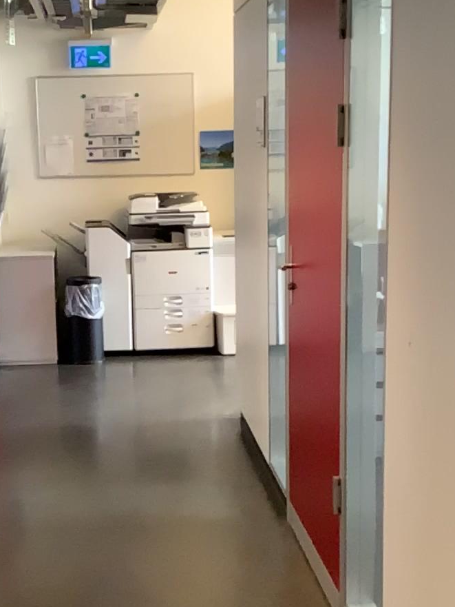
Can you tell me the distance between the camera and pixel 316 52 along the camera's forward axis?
352cm

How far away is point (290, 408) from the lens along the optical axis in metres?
4.04

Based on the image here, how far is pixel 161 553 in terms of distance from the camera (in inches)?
161

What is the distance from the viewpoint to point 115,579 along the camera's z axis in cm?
384

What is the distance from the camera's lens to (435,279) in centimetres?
239

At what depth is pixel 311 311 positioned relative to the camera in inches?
149

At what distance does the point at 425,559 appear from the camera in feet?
8.23

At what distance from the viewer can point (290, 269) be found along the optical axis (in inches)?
153
